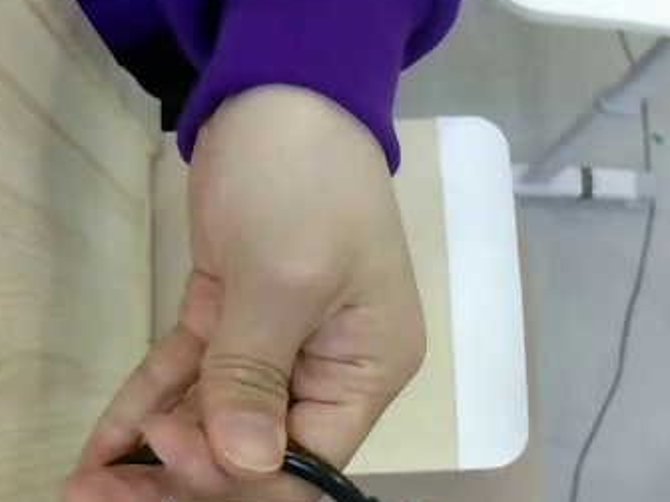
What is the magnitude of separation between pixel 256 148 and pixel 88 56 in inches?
5.37

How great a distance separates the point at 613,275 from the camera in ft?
4.546

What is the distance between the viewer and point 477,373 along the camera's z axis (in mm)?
387

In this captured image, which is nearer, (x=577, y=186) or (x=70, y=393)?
(x=70, y=393)

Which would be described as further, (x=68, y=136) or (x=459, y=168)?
(x=459, y=168)

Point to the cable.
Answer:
(337,497)

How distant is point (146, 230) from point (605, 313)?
1.182 m

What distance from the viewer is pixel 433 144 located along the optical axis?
41.3 cm

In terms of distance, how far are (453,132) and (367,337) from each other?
0.245m

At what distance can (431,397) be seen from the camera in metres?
0.385

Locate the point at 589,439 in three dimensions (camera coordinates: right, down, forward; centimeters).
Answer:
(50.3, 35.4, 132.2)

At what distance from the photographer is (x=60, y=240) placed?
0.251 metres

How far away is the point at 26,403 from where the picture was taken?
210 mm

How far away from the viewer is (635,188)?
1.399 metres

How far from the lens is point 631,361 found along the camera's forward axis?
1.352 meters

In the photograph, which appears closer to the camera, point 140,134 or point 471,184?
point 140,134

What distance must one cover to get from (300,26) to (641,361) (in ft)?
4.365

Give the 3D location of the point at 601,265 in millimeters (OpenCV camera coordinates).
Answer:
(534, 19, 1389)
